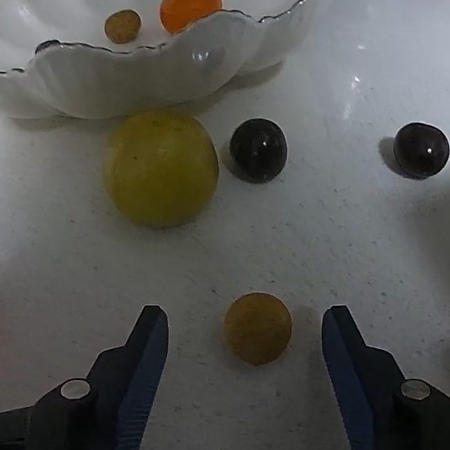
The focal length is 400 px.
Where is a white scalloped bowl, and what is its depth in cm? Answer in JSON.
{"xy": [95, 80], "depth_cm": 15.0}
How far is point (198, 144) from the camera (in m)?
0.15
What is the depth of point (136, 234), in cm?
16.4
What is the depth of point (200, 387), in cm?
12.3
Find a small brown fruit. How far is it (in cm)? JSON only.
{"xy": [122, 25], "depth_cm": 25.1}
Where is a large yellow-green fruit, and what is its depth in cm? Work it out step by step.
Location: (161, 176)
Edges: (161, 108), (161, 228)
Size in the image = 228 - 108 = 120 px
Real size ~ 4.7 cm
Distance from the camera = focal length * real size / size in the image = 400 * 4.7 / 120 = 15.7 cm
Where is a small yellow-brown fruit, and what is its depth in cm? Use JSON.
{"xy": [257, 328], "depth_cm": 12.0}
